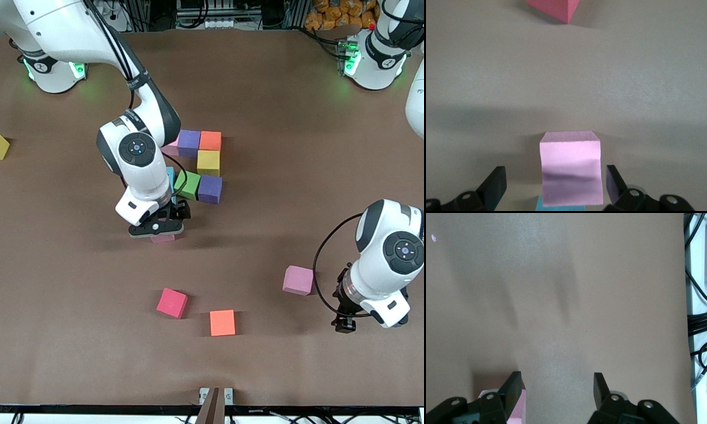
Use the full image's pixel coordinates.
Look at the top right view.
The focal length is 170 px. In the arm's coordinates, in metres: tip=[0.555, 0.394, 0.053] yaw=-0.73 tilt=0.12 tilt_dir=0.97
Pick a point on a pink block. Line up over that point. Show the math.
Pink block: at (570, 169)
Where the gripper would land: (556, 168)
Offset right in the image ≈ 0.014 m
Offset up in the image ≈ 0.001 m
Image right, in the arm's axes = (cos(yaw), sin(yaw)) = (cos(-0.73), sin(-0.73)) = (0.745, -0.667)
Image up, in the arm's axes = (-sin(yaw), cos(yaw)) = (0.667, 0.745)
Move = offset right × image right + offset up × image up = 0.014 × (0.745, -0.667) + 0.001 × (0.667, 0.745) = (0.011, -0.009) m
Target = tip + move = (0.555, 0.394) + (0.011, -0.009) = (0.566, 0.385) m
Distance to move = √(0.011² + (-0.009)²) = 0.014 m
Lined up before the move (within 0.02 m)? 0.014 < 0.02, so yes
